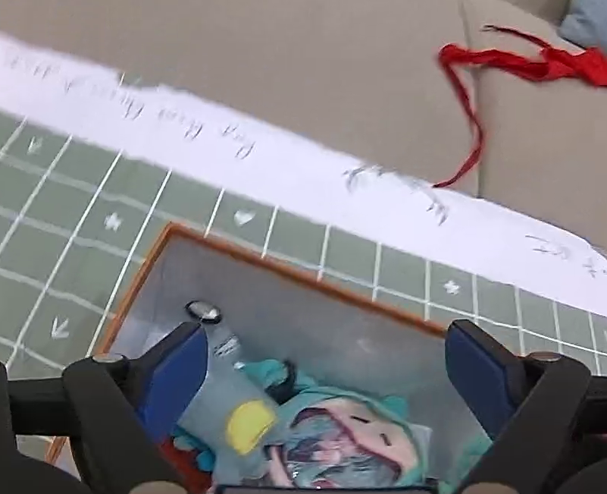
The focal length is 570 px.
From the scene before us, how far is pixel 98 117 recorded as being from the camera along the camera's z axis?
0.47 metres

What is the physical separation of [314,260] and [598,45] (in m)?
0.79

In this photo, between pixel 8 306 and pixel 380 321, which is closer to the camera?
pixel 380 321

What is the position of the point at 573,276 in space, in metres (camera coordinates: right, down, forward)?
(0.275, 0.034, 0.537)

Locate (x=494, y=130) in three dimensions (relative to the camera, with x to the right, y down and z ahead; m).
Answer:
(0.236, -0.142, 0.665)

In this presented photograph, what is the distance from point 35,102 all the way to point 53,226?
139 mm

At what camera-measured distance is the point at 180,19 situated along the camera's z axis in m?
0.60

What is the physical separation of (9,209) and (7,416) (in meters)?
0.35

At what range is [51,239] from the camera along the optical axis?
37.9cm

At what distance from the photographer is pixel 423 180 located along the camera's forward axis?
0.57 meters

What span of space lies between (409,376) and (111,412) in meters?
0.27

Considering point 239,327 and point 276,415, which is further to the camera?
point 239,327

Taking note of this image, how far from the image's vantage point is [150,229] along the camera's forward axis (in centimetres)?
41.3

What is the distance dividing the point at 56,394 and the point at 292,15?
65.8 cm

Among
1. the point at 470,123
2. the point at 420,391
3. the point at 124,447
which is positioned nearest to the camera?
the point at 124,447

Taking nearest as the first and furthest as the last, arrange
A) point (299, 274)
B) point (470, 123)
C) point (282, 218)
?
point (299, 274), point (282, 218), point (470, 123)

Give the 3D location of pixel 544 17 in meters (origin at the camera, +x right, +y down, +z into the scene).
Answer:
(0.489, -0.459, 1.013)

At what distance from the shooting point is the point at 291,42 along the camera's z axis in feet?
2.08

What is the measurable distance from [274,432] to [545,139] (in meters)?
0.56

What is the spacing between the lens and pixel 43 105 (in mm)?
452

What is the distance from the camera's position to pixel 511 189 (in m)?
0.61

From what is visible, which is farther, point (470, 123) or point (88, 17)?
point (470, 123)

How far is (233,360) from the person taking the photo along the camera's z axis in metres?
0.33
